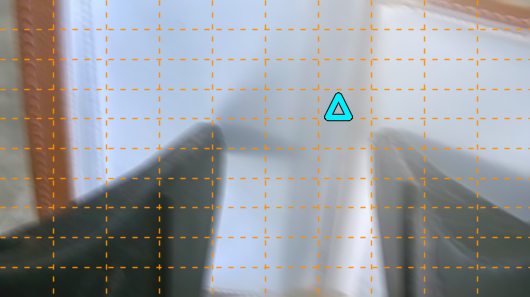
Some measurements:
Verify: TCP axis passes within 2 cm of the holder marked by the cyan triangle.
yes
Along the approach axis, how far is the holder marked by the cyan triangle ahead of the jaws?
0.7 cm
